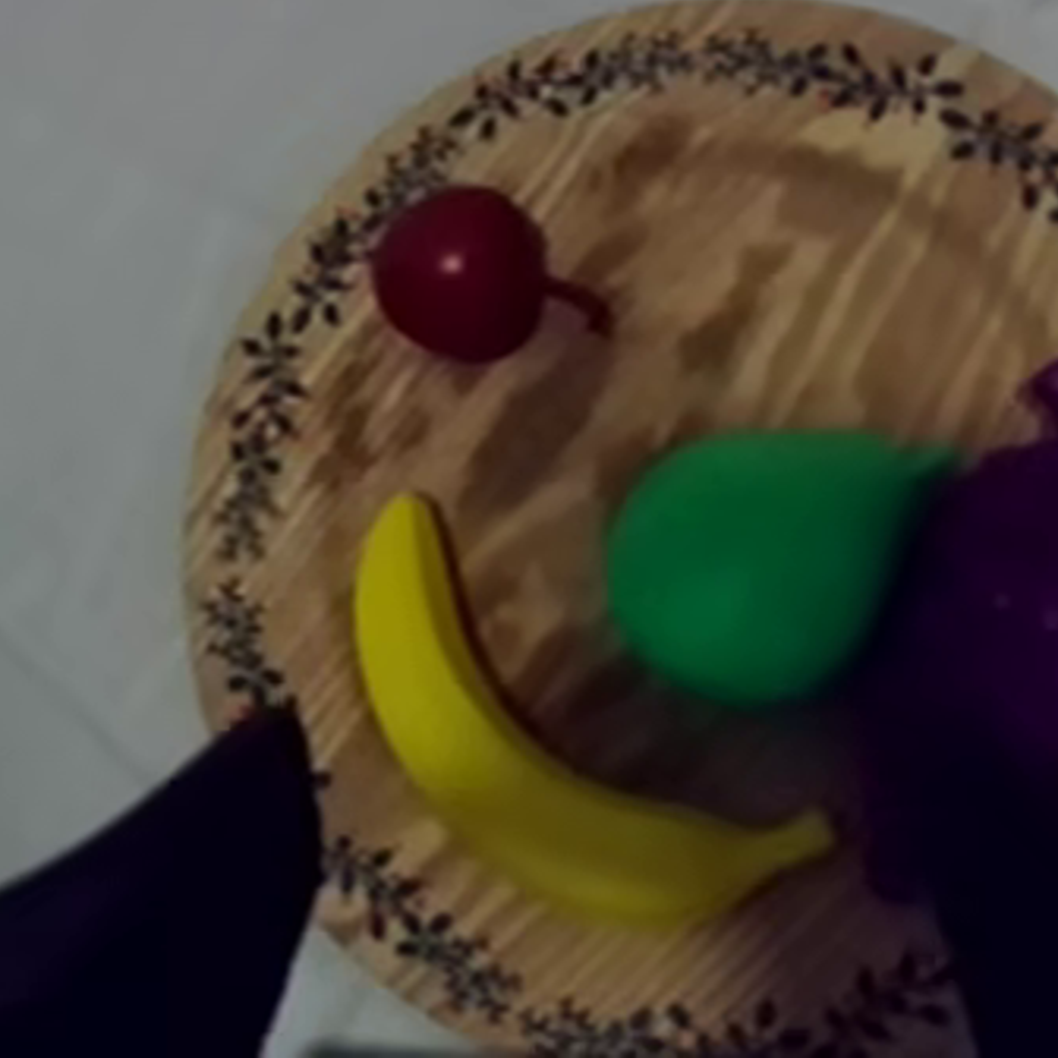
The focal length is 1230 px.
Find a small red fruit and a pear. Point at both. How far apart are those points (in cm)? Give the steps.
Small red fruit: at (461, 275), depth ≈ 31.1 cm
Pear: at (760, 530), depth ≈ 26.4 cm
Gap in the image plane ≈ 9.7 cm
Depth gap = 31.1 − 26.4 = 4.7 cm
Distance = √(gap in the image plane² + depth gap²) = √(9.7² + 4.7²) = 10.8 cm
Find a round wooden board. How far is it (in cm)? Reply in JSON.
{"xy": [864, 228], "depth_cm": 33.1}
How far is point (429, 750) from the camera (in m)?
0.292
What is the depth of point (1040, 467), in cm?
26.1
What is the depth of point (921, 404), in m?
0.319
